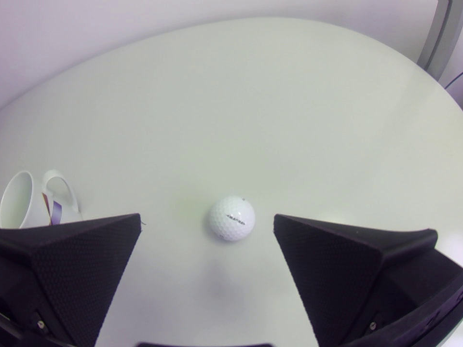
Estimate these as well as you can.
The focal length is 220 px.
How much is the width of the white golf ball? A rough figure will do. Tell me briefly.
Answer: The white golf ball is roughly 4cm across.
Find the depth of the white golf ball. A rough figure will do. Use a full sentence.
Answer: The distance between the camera and the white golf ball comes out to 19cm.
